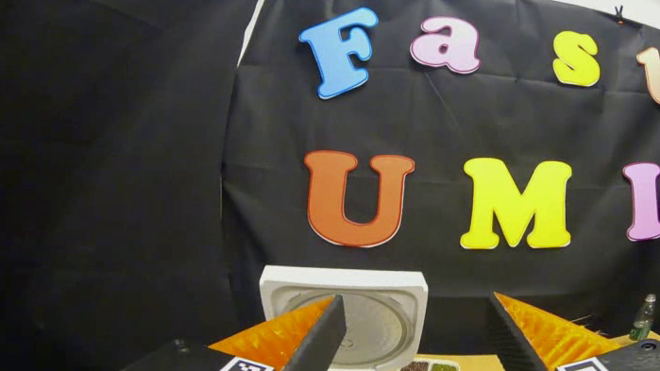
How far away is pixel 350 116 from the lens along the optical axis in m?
0.847

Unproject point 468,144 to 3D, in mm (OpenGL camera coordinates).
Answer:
(371, 125, -743)

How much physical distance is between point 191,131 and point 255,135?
0.206m

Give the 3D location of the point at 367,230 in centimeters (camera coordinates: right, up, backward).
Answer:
(9.8, -13.9, -80.5)

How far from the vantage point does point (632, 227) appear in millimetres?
528

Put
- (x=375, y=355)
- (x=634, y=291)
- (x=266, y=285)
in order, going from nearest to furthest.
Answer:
1. (x=266, y=285)
2. (x=375, y=355)
3. (x=634, y=291)

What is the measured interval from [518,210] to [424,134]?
356mm

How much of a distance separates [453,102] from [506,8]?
0.453m

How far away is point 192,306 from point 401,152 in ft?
2.650

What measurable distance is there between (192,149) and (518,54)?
1.015 metres

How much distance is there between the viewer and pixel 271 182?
2.898 feet

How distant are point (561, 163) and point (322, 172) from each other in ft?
2.249

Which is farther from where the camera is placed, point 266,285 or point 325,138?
point 325,138

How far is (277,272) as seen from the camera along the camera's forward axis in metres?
0.391

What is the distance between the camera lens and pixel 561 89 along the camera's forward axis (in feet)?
2.114

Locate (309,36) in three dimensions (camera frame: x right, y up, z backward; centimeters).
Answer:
(-10.4, 54.7, -89.1)

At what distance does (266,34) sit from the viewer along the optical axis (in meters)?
0.924

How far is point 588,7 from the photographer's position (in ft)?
1.980

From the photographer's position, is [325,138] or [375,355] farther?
[325,138]

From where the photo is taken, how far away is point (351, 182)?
0.831 m

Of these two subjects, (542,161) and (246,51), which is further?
(246,51)

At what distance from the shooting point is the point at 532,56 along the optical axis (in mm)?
676

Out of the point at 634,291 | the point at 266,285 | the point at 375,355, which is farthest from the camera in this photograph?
the point at 634,291
